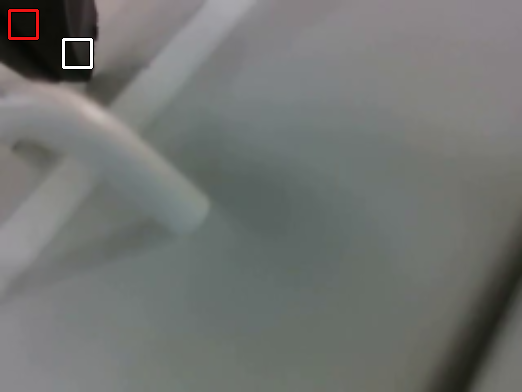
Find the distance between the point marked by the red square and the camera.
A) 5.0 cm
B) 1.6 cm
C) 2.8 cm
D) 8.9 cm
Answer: D
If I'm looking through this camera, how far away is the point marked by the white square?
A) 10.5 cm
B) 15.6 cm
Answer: A
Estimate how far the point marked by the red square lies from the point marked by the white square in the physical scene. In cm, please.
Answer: 1.7 cm
